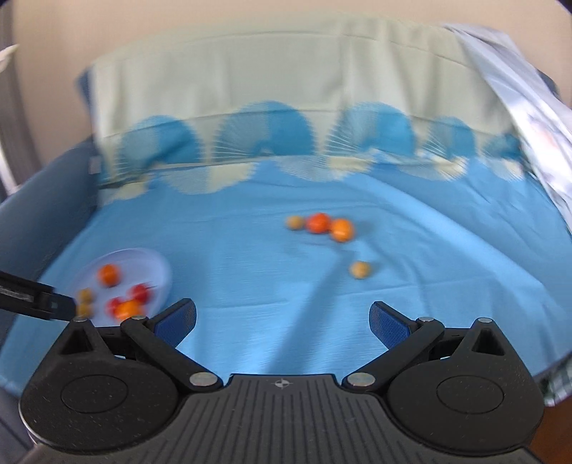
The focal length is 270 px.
**Distance from camera to the spot at pixel [97, 123]: does it exceed 100 centimeters?**
no

**Quick one: depth of the spot at pixel [465, 161]?**
60.7 centimeters

**distance from camera to the spot at pixel [136, 42]?**
48.8 centimeters

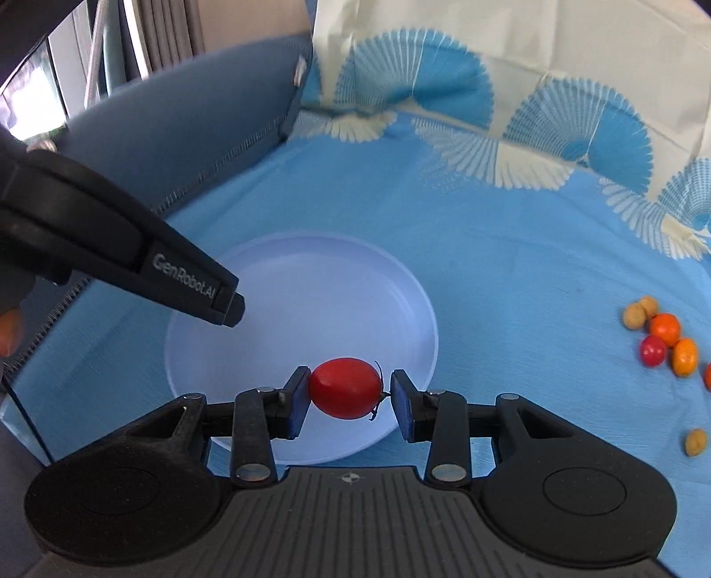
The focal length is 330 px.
**Distance from camera to the spot at pixel [588, 105]: does it exceed 58 centimeters?**
no

**Quick one: depth of the spot at pixel [493, 70]?**
37.3 centimeters

**distance from camera to the spot at pixel [606, 349]?**
23.1 centimeters

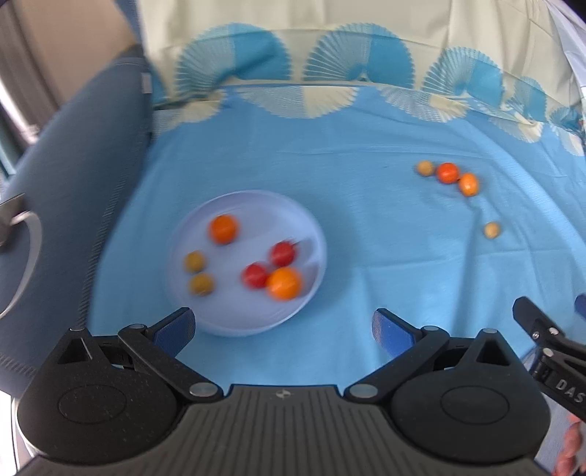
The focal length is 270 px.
**Distance from camera to the spot at pixel [132, 233]: does it exceed 50 centimeters?**
no

**Quick one: depth of the spot at pixel [504, 204]?**
36.3 centimeters

**distance from camera to the spot at pixel [78, 272]?**
27.6 centimeters

